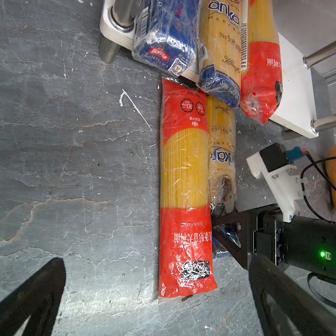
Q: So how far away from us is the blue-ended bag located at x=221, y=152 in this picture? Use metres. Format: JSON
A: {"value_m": 0.311}
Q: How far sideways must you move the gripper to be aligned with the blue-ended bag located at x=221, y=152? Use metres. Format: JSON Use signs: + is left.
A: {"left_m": -0.107}
